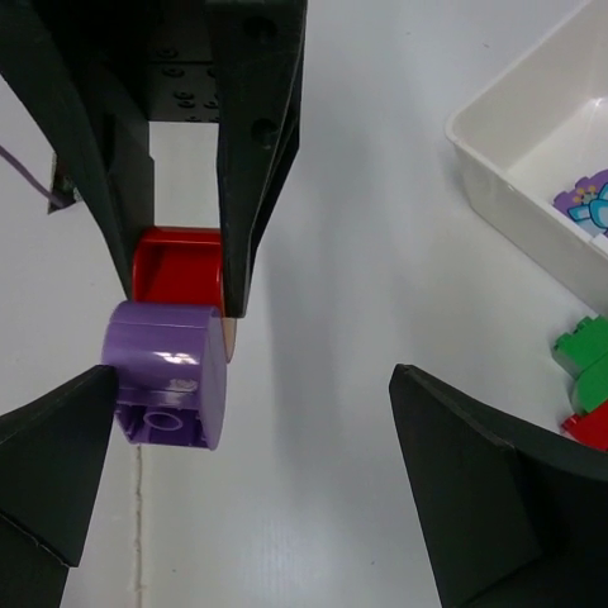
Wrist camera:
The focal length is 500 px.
Prompt: To close the gap between the green lego at (601, 357) and the small purple plastic lego brick at (165, 348) by moving only the small purple plastic lego brick at (165, 348), which way should the arm slide it in the image, left or right?
A) left B) right
Response: B

Prompt: Which way, left or right in the camera view, would the small purple plastic lego brick at (165, 348) need to slide to close the horizontal gap with the green brick at (578, 348)?
A) left B) right
Response: B

Prompt: If someone denied that the green lego at (601, 357) is farther from the camera than the small purple plastic lego brick at (165, 348), would they be wrong or right?
A) right B) wrong
Response: B

Prompt: Which edge of the image, right or left, is the green lego at (601, 357) closer to than the gripper is?
A) right B) left
Response: A

